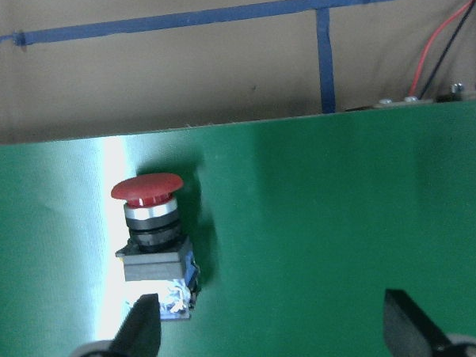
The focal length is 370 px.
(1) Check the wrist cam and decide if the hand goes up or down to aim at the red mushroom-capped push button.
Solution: Up
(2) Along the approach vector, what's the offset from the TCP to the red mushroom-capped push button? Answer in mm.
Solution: 45 mm
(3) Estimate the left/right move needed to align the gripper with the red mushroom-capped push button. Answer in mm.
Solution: 62 mm to the left
